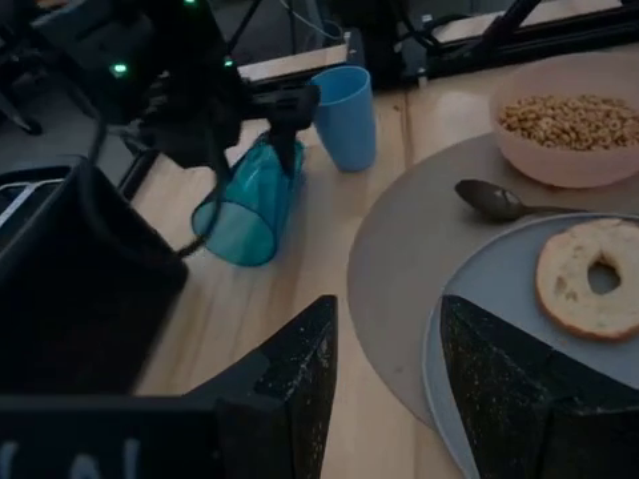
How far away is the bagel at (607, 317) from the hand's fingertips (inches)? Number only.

10.5

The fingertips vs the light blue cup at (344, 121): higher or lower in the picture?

lower

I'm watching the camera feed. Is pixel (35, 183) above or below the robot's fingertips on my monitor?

above

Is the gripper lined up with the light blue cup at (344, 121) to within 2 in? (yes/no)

yes

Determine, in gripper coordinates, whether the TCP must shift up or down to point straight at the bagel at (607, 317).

down

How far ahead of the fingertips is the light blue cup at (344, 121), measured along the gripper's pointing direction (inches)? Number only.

14.8

